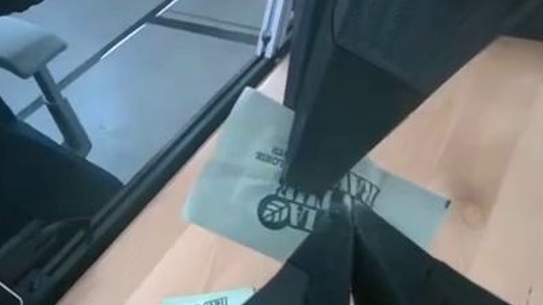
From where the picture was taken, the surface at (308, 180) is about 118 mm away.
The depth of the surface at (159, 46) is 2369 mm.
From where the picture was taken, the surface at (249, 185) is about 119 mm away.
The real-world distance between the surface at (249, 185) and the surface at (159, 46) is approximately 2390 mm.
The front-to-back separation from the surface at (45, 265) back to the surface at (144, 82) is 1830 mm.
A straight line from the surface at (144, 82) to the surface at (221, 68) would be 378 mm long.
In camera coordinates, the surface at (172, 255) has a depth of 316 mm.
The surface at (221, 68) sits 2111 mm from the camera.
